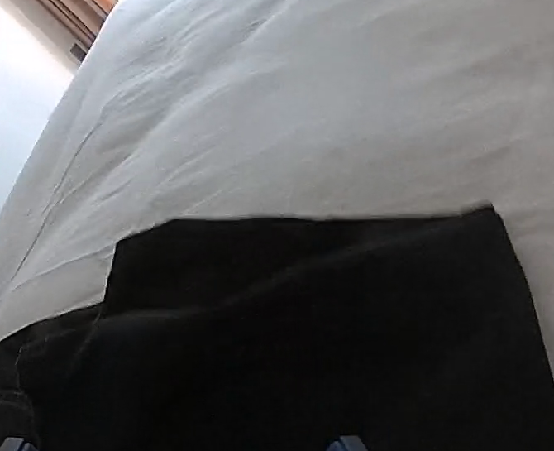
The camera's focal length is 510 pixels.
* **front-most of the spot at pixel (203,188), the spot at pixel (512,43):** The spot at pixel (512,43).
* **front-most of the spot at pixel (306,328), the spot at pixel (327,127):** The spot at pixel (306,328).
* **front-most of the spot at pixel (415,271), the spot at pixel (299,184):** The spot at pixel (415,271).
